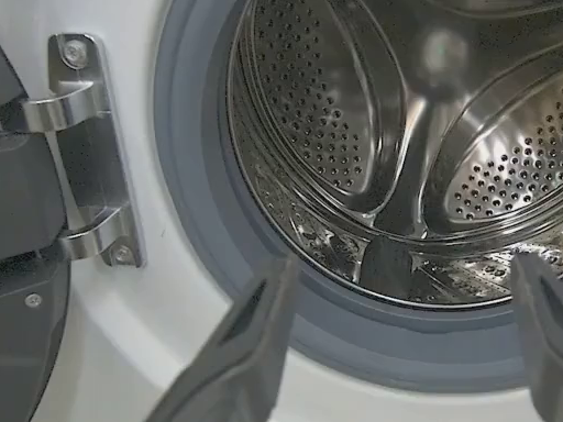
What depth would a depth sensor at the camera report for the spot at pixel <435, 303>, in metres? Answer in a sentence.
I'd estimate 0.437 metres.
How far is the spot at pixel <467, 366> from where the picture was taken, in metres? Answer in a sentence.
It's about 0.352 metres away.
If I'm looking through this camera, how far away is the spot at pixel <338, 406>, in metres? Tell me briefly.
Roughly 0.398 metres.
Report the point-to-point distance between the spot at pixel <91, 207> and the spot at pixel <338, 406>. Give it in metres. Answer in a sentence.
That's roughly 0.215 metres.
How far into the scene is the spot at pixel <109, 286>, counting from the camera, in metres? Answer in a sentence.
The spot at pixel <109, 286> sits about 0.393 metres away.
